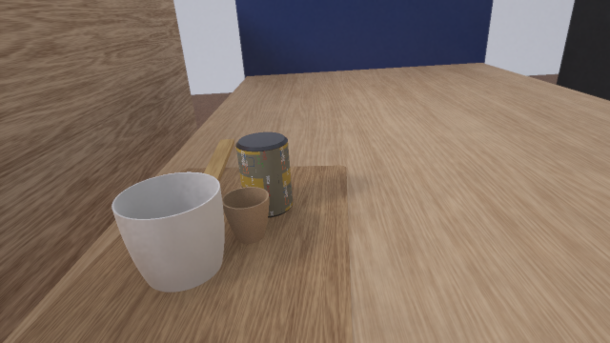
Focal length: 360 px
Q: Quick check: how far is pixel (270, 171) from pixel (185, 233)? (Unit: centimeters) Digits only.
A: 16.5
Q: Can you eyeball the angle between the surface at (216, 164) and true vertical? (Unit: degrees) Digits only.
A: 89
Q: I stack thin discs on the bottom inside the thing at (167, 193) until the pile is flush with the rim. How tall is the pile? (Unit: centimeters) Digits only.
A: 9.4
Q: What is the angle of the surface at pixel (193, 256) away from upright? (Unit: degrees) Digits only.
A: 7
